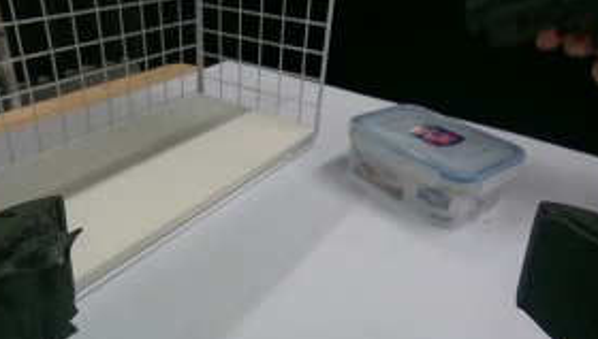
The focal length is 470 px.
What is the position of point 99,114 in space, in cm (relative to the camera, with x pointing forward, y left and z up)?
(46.1, 20.5, 5.7)

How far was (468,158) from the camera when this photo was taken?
1.204 feet

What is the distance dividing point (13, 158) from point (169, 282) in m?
0.20

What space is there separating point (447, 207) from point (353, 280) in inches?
4.07

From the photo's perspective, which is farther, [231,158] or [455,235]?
[231,158]

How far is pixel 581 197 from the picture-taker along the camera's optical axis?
43.9cm

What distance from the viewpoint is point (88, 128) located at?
42.4cm

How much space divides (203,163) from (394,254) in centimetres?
17.3

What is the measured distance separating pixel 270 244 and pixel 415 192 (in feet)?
0.42

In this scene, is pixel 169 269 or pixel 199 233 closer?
pixel 169 269

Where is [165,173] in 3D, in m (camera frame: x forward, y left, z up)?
(0.369, 0.109, -0.003)

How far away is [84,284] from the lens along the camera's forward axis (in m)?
0.26

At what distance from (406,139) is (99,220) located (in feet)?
0.80

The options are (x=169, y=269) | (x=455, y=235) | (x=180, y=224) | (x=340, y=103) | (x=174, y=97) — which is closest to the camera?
(x=169, y=269)

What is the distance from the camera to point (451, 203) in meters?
0.35

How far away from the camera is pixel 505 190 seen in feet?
1.43

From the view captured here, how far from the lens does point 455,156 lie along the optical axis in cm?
36.7

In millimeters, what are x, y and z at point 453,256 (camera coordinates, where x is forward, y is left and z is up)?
(337, -108, -62)

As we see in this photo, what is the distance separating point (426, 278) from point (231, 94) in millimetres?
339

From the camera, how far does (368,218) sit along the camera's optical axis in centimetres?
36.9

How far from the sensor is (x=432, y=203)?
0.37 metres

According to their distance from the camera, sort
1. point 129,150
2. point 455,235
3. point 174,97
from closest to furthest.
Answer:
point 455,235, point 129,150, point 174,97
